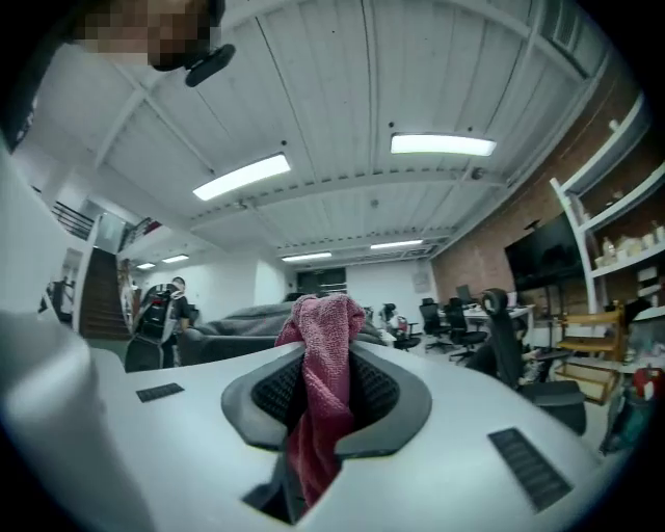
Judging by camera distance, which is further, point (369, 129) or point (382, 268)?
point (382, 268)

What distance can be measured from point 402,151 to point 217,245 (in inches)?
163.28

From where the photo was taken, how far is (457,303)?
238.0 cm

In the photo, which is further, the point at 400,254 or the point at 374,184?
the point at 400,254

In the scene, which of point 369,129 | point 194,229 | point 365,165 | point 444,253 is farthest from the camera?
point 444,253

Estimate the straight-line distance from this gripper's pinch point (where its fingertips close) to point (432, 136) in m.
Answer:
1.847

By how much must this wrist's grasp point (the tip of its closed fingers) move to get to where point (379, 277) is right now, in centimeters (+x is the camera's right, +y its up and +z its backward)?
(154.4, -38.2, -458.5)

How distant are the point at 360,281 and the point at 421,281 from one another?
1947 millimetres

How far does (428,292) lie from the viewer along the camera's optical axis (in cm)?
437.4

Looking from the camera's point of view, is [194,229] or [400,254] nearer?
[194,229]

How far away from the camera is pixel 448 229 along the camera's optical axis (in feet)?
12.039

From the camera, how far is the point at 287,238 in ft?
12.637

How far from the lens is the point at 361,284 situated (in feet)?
15.405

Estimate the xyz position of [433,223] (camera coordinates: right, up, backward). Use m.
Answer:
(2.615, 1.004, -3.475)

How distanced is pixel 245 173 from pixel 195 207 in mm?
1789

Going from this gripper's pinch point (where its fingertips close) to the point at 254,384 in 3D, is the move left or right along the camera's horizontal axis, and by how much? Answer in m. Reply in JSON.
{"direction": "left", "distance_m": 0.031}

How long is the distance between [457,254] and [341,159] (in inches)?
151.21

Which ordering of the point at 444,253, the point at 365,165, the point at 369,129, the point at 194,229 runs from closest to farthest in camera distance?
the point at 369,129
the point at 365,165
the point at 194,229
the point at 444,253

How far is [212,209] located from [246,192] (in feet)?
2.850

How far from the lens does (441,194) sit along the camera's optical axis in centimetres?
243.0

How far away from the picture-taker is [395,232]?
12.754 feet

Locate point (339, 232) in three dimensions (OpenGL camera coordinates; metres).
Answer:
(0.231, 0.766, -3.756)

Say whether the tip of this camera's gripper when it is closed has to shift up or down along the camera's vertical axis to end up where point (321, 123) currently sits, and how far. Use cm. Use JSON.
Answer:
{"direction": "up", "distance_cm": 152.8}

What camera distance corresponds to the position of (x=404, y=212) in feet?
9.917

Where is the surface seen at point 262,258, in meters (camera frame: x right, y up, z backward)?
(-1.660, 0.139, -3.707)

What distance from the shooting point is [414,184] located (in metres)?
1.961

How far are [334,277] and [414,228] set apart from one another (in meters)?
2.646
